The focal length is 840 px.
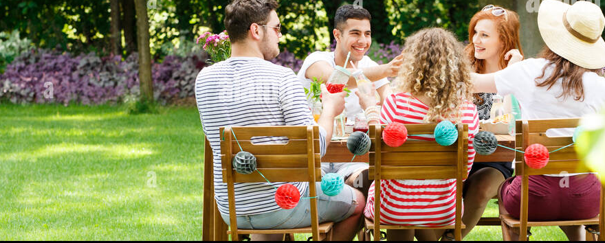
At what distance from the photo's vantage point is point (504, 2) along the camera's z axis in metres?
10.7

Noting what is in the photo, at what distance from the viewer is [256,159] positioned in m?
3.35

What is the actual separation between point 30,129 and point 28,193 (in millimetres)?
4598

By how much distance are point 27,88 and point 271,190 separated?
495 inches

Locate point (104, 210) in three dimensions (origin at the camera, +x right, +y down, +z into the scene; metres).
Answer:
(-1.49, 0.67, 6.23)

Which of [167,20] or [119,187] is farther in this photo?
[167,20]

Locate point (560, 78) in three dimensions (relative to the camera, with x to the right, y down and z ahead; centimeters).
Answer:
(115, -19, 380)

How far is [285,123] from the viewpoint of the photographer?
11.4 ft

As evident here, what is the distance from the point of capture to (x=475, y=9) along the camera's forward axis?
15.6 metres

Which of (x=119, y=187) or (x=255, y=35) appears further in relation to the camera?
(x=119, y=187)

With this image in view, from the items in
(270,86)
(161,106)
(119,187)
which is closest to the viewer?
(270,86)

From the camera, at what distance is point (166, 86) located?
1521 centimetres

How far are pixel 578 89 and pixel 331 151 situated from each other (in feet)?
3.68

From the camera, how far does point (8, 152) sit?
9.20 meters

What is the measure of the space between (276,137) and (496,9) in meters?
1.88

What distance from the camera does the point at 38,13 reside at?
16.9 meters

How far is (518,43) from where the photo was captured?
189 inches

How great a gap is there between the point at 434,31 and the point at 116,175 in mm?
4822

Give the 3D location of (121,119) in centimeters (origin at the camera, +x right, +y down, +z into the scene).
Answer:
(-274, -4, 1254)

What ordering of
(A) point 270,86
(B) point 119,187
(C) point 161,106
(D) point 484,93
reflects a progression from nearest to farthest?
(A) point 270,86, (D) point 484,93, (B) point 119,187, (C) point 161,106

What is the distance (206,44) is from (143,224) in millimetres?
2089

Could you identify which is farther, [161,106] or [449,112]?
[161,106]

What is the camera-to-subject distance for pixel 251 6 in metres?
3.53
